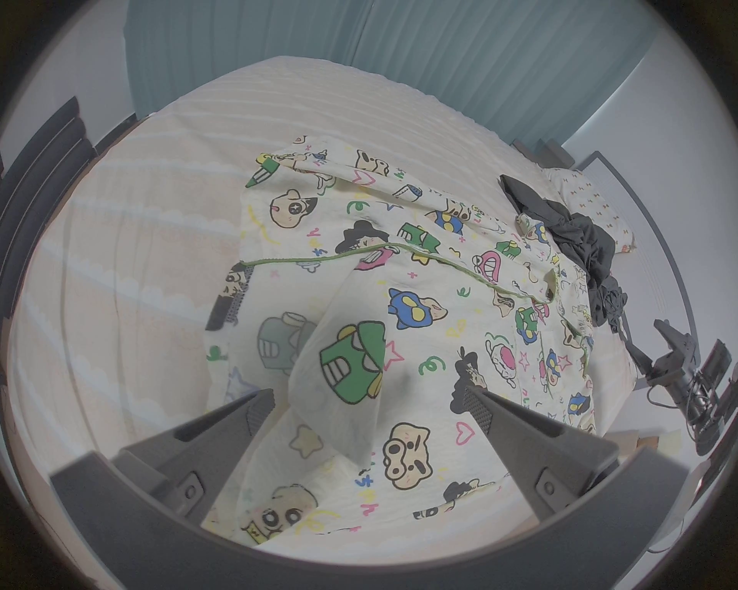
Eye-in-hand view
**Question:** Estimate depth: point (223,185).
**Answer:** Approximately 16.3 centimetres.

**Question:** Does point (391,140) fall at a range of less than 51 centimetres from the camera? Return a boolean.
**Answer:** True

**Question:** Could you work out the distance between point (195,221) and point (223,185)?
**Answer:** approx 5.4 centimetres

